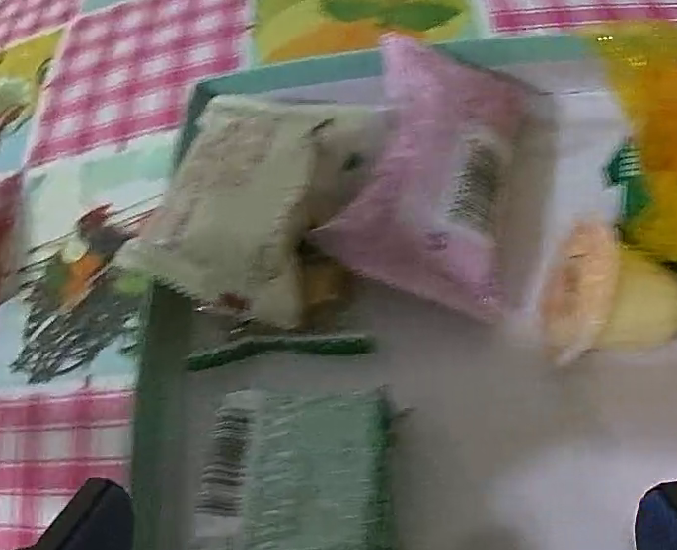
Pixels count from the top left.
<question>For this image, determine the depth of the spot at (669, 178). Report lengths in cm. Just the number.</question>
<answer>14.9</answer>
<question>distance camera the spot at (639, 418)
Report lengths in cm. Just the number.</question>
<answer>17.3</answer>
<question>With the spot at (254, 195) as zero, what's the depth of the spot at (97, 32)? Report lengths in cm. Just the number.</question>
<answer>14.0</answer>
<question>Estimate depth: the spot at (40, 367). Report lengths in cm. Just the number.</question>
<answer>23.1</answer>
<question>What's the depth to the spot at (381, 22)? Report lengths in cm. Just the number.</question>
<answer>28.1</answer>
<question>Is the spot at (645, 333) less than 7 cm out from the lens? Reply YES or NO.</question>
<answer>NO.</answer>
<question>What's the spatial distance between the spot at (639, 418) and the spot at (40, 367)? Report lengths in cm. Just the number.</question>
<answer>22.8</answer>
